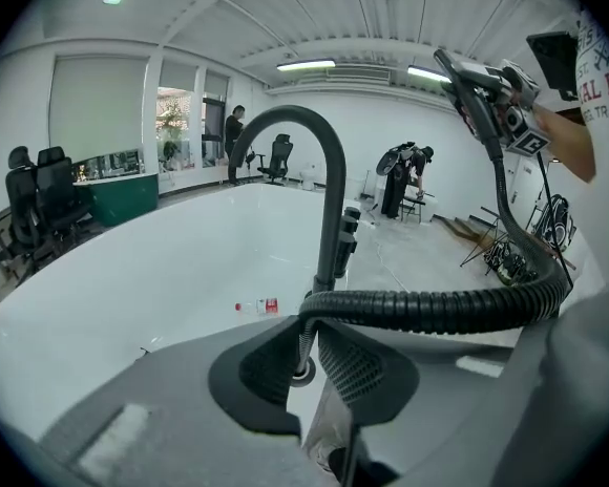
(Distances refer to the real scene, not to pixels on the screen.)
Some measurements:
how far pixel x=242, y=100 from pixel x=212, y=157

It comes to 1.6 m.

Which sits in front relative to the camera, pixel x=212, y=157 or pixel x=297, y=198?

It's pixel x=297, y=198.

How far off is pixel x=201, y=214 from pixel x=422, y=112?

Straight line: 4.4 m.

